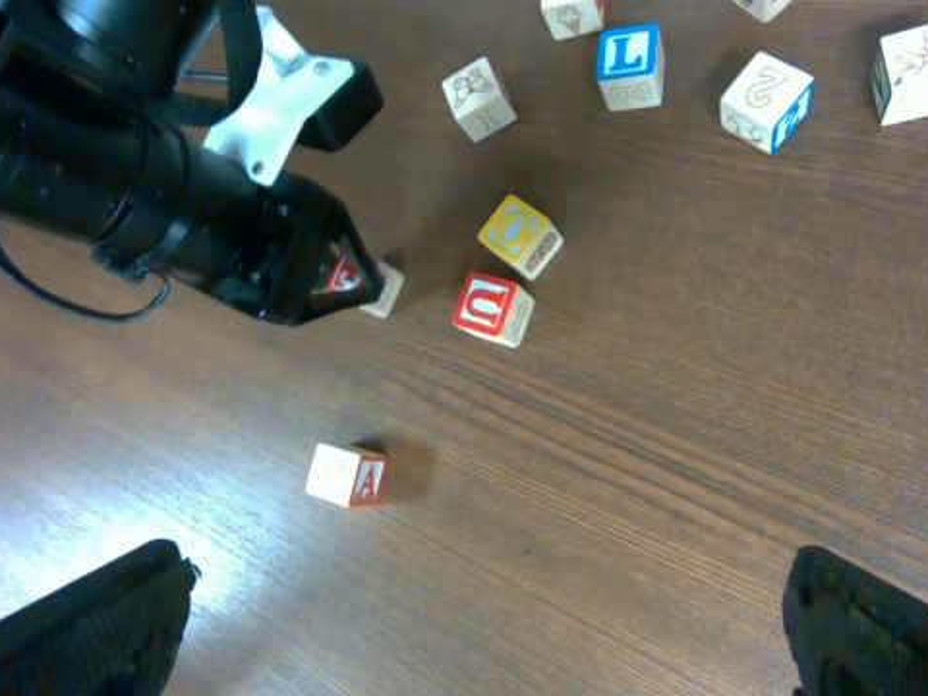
Find the offset of the butterfly block at (x=766, y=99) from the fingertip point, expressed in the gripper frame. Give it in centimetres. Format: JSON Positive means right and down and forward. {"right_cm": 13.4, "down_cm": -5.5, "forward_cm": 25.0}
Is the gripper's aim off the pale block at (x=478, y=99) by no more than 2.3 centimetres? Format: JSON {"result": false}
How much does the wrist need to advance for the fingertips to be even with the pale block at (x=478, y=99) (centimetres)? Format: JSON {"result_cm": 31.8}
